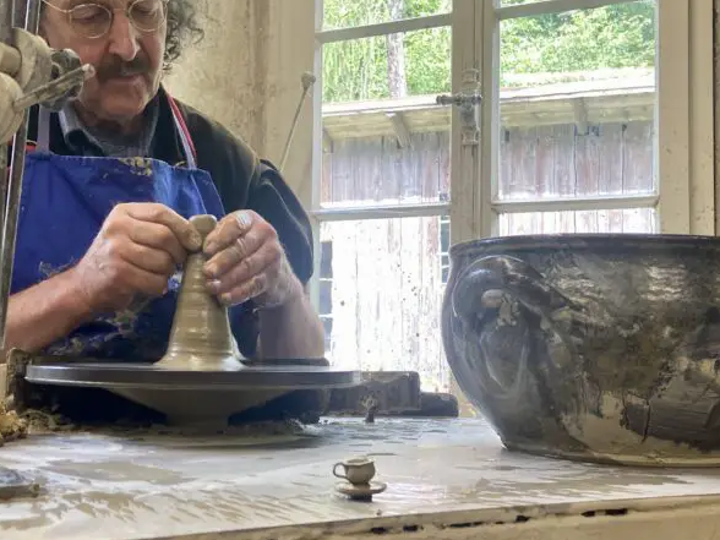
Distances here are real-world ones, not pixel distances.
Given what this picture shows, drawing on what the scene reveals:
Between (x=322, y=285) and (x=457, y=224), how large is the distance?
0.41m

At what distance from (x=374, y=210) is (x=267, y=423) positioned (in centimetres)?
128

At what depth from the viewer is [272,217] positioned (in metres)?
1.61

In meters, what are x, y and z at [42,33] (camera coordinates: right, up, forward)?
(-0.52, 0.39, 1.41)

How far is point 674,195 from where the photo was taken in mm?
1817

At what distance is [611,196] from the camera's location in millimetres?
1909

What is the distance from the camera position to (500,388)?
73 cm

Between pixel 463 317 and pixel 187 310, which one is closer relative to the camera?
pixel 463 317

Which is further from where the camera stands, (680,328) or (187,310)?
(187,310)

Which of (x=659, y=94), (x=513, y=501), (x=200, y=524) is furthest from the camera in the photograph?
(x=659, y=94)

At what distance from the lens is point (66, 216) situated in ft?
4.20

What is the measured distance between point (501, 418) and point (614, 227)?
1.25 m

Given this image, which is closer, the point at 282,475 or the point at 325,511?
the point at 325,511

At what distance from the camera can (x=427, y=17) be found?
84.1 inches

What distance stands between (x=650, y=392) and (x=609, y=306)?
7cm

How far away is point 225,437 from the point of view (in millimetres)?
855

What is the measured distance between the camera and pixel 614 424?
2.24 ft

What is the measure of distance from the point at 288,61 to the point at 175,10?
0.60 metres

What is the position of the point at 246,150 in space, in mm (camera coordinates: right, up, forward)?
(-222, 235, 1688)

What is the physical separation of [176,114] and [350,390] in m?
0.77

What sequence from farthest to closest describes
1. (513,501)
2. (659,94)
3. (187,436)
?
(659,94), (187,436), (513,501)

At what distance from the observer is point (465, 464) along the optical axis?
0.68 metres

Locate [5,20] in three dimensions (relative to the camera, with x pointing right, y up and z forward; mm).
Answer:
(-238, 168, 579)
